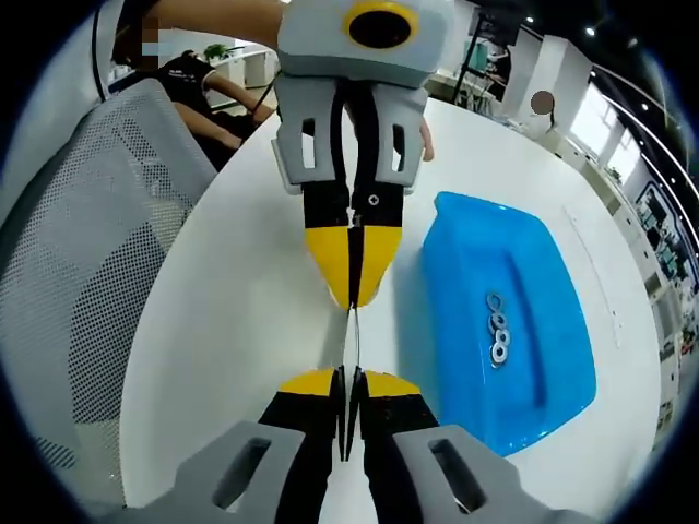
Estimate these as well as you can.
Which would the camera see as farther away: the spot at (340, 147) or the spot at (484, 252)?
=> The spot at (484, 252).
So how far away from us is the spot at (344, 313) in this picture?
=> 14.9 cm.
From where this photo was taken, how far away is the spot at (400, 356)?
=> 13.7 cm.
